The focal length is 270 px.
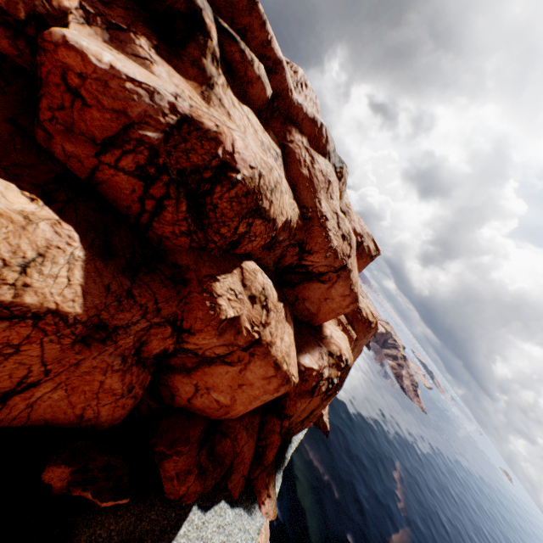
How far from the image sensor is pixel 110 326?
17000 millimetres

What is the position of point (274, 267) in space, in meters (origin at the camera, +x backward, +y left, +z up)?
(-29.09, -0.32, 0.41)

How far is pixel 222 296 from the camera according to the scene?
67.7ft

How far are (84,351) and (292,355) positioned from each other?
58.7ft

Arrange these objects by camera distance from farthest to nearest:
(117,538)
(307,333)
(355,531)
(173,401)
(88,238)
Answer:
1. (355,531)
2. (307,333)
3. (173,401)
4. (117,538)
5. (88,238)

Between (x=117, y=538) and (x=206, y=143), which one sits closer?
(x=206, y=143)

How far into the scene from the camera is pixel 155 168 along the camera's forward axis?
54.1ft

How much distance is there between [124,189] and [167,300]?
7.73m

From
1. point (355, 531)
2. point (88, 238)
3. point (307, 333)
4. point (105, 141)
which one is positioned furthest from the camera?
point (355, 531)

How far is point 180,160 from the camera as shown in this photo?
1700cm

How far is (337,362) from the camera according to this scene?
36.3 metres

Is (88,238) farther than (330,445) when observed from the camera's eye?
No

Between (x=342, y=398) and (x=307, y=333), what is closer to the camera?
(x=307, y=333)

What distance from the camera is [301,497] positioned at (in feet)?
122

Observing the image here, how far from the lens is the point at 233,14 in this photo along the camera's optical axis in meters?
24.9

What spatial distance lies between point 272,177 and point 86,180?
1262 cm

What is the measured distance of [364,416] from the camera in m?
72.9

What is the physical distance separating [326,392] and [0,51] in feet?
134

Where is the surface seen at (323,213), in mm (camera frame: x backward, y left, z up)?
(-30562, -5874, 6542)

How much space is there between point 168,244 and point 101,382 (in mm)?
10057

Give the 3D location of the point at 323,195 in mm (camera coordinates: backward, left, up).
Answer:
(-31656, -6084, 8854)

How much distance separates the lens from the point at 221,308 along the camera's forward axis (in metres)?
20.3

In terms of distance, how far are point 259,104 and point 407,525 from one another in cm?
7923
